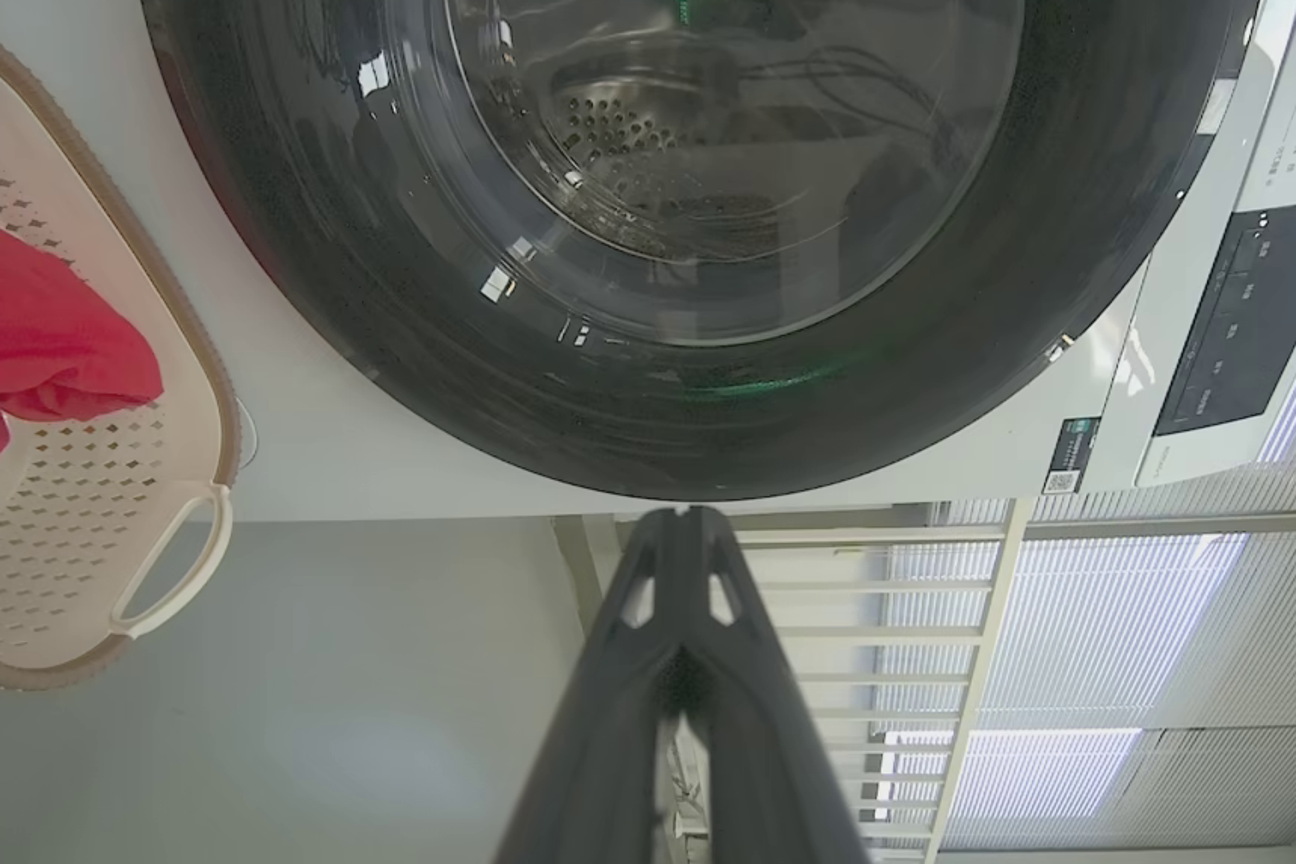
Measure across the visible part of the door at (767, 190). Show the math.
Actual size ≈ 47.9 cm
Endpoints: (213, 190), (1180, 190)
Size in pixels = 1180 - 213 = 967 px
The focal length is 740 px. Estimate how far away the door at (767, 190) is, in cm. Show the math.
Distance from the camera = focal length * actual size / size in pixels = 740 * 47.9 / 967 = 36.7 cm
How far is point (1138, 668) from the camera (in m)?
2.12
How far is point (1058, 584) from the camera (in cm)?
192.7
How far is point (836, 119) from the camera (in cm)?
39.2
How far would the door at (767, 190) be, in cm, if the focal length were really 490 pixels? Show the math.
Distance from the camera = focal length * actual size / size in pixels = 490 * 47.9 / 967 = 24.3 cm
